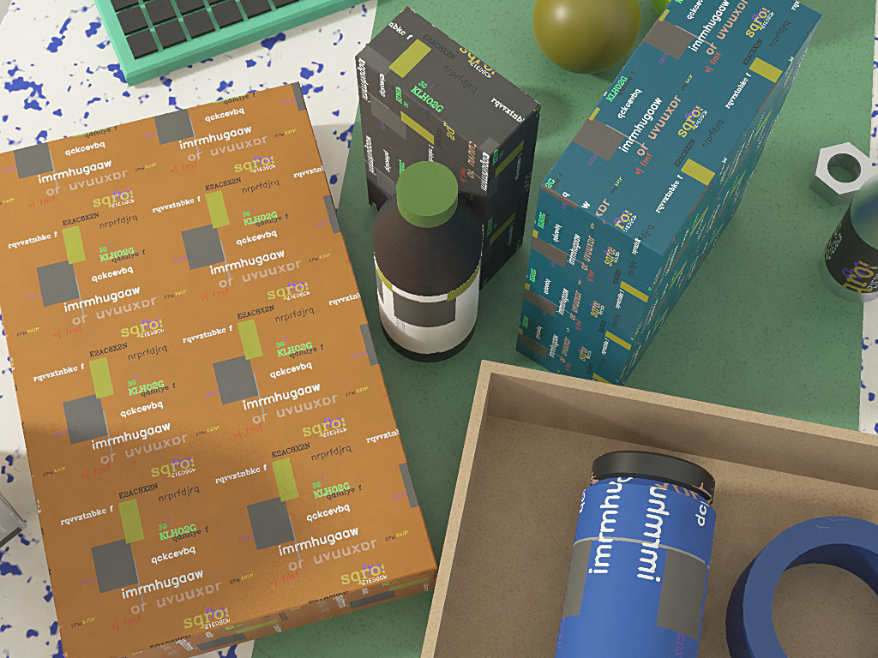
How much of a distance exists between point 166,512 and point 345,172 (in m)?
0.250

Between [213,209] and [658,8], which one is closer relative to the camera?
[213,209]

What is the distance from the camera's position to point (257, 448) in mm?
765

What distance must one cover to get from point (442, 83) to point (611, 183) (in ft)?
0.389

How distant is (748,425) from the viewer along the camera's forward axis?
0.753 meters

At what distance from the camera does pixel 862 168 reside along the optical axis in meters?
0.868

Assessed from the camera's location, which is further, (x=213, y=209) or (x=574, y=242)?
(x=213, y=209)

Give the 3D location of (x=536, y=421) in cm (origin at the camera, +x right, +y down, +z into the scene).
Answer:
(5.6, 5.3, 81.7)

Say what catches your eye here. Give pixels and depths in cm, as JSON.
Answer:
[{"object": "box", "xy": [654, 181], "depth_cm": 64.6}, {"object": "bottle", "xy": [428, 265], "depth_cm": 72.3}]

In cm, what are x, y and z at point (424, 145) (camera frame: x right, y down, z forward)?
(-0.7, -9.6, 74.6)

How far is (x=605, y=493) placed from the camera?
0.744m

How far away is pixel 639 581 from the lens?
0.717m

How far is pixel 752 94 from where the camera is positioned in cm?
66.3

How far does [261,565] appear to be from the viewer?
2.433ft

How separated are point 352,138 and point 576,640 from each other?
349 mm

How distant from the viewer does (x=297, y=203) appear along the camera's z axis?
81.9cm

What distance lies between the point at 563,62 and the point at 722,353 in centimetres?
20.3

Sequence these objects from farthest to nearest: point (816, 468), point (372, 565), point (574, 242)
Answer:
point (816, 468) > point (372, 565) > point (574, 242)
